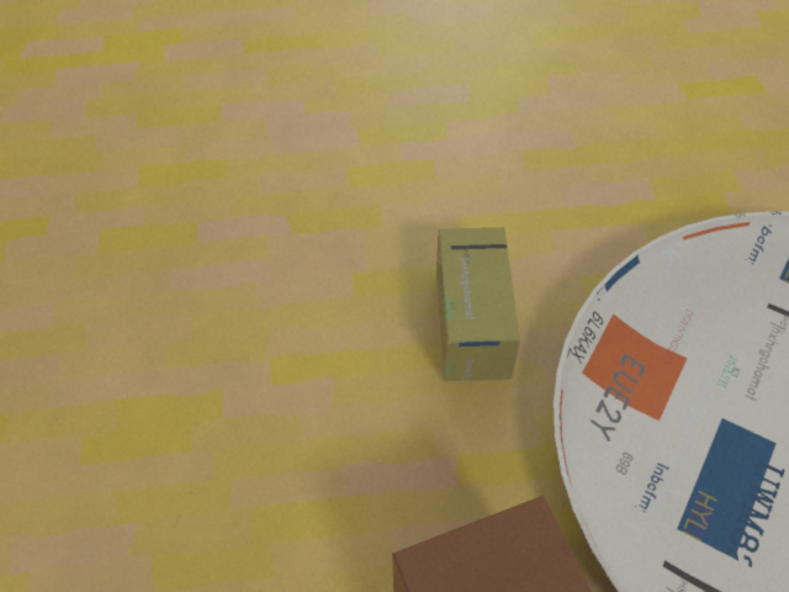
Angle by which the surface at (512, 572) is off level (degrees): 0 degrees
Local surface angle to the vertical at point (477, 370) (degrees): 0 degrees
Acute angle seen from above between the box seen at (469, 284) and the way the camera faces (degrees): 1 degree
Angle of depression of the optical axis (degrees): 55 degrees
